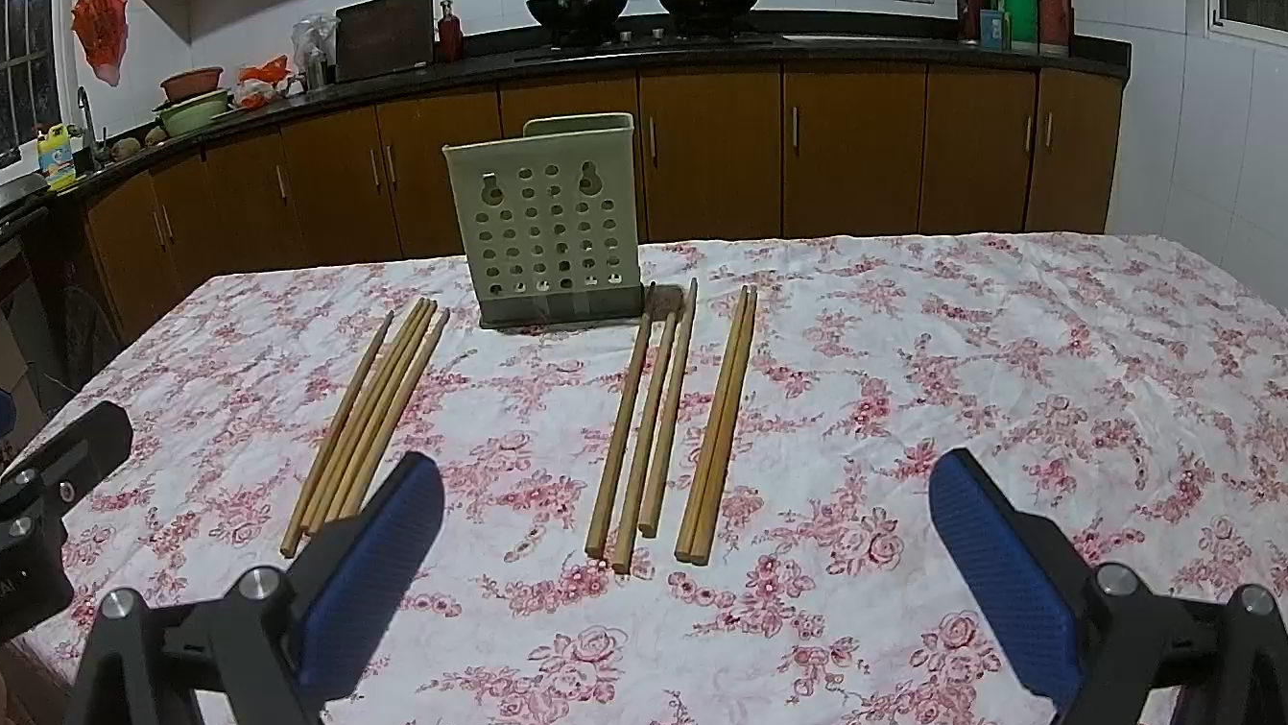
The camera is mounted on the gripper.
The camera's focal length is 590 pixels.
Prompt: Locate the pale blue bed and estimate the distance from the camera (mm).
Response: I can't spot any pale blue bed.

